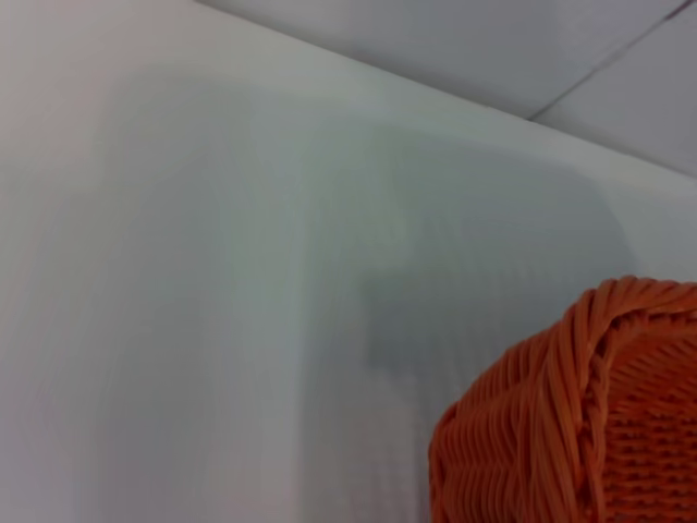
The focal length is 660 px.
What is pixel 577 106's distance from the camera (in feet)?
1.47

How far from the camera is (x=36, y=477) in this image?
232 millimetres

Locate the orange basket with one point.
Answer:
(577,426)

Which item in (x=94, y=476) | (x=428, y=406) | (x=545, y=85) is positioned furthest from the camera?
(x=545, y=85)

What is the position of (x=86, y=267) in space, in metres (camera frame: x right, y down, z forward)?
(-0.101, 0.001, 0.266)

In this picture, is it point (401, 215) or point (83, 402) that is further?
point (401, 215)

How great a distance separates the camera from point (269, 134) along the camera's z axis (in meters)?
0.33

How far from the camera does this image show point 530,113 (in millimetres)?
457

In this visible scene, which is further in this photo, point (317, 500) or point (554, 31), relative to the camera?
point (554, 31)

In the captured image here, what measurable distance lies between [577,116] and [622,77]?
0.04 metres

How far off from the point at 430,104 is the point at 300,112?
92 mm

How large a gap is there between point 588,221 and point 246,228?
0.24 metres

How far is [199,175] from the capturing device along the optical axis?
30.5cm

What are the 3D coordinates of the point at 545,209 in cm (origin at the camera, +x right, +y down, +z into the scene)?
(12.8, -3.4, 41.8)

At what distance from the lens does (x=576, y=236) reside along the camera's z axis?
42.5cm

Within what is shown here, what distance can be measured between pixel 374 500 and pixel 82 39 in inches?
9.60

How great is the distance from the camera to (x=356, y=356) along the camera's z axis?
31.1 centimetres

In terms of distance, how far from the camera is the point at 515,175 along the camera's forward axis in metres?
0.41
